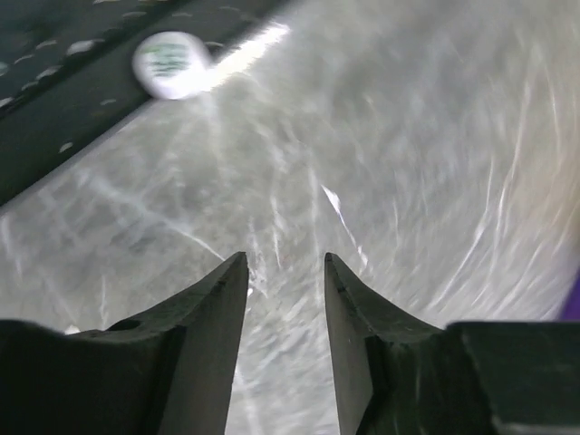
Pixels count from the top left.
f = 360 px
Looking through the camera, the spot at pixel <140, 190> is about 184 mm away.
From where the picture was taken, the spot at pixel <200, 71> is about 168 mm away.
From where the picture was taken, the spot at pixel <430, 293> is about 356 mm away.
